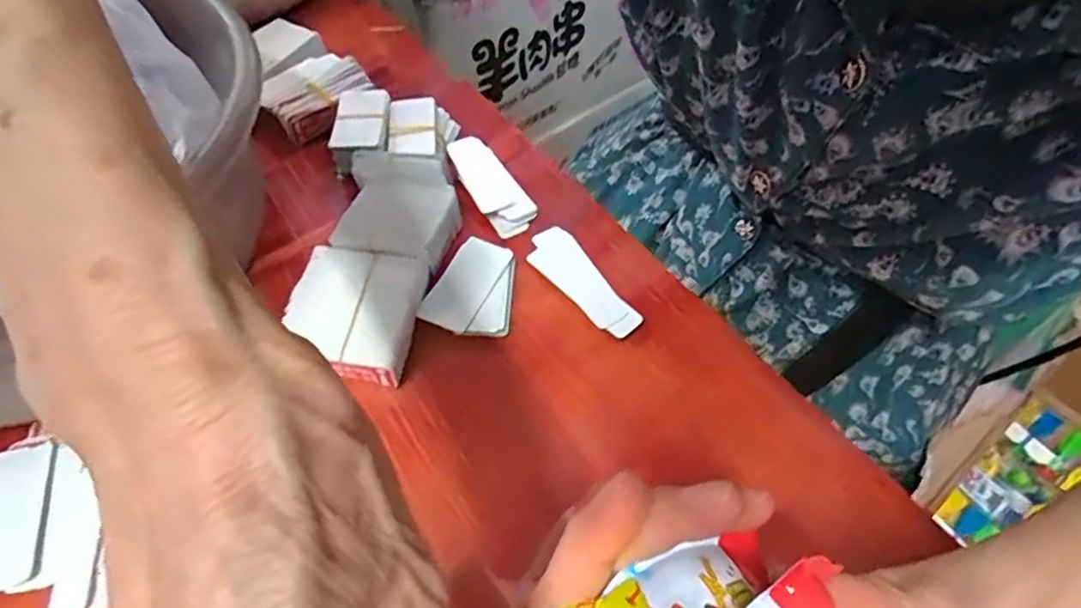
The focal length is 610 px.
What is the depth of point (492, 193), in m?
0.383
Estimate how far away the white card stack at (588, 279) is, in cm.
34.7
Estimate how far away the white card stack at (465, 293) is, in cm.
34.3
